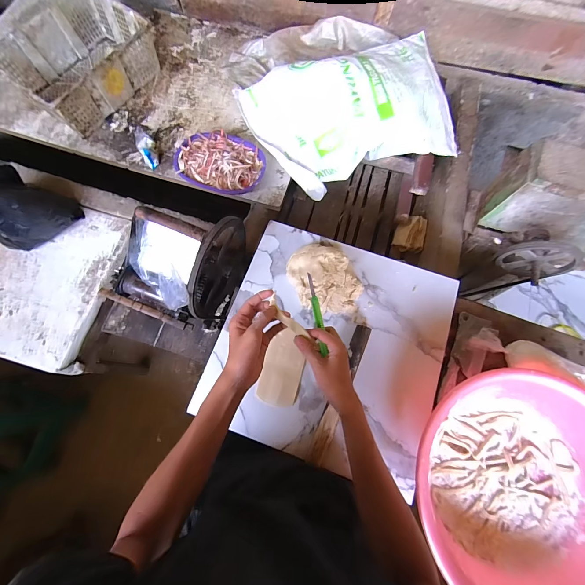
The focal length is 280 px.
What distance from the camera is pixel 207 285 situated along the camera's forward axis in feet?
2.254

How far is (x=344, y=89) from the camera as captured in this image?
2.907 feet

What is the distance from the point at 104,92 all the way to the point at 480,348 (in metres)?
1.446

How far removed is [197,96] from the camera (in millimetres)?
1124

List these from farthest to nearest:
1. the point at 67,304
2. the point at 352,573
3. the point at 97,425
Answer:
the point at 97,425 → the point at 67,304 → the point at 352,573

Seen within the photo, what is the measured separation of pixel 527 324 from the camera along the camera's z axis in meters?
0.683

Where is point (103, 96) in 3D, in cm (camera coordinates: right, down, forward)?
(-68.5, -71.0, 102.6)

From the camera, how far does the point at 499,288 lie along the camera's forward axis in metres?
1.185

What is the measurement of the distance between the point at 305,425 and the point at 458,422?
0.328m

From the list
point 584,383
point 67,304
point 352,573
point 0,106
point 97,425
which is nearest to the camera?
point 352,573

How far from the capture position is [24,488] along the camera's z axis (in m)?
1.256

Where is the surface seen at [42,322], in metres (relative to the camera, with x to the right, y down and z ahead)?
(-0.792, 0.095, 0.897)

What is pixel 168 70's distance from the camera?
115.8 cm

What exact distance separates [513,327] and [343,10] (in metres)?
1.298

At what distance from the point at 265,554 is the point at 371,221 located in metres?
1.125

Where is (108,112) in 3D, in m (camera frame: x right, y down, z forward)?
(-0.697, -0.682, 1.075)

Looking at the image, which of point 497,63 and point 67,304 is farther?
point 497,63

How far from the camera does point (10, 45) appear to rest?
996 mm

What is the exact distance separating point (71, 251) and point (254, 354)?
91.7cm

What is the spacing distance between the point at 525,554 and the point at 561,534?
0.087 metres

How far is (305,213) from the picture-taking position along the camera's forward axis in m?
1.184

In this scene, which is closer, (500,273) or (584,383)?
(584,383)

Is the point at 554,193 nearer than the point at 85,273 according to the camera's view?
Yes
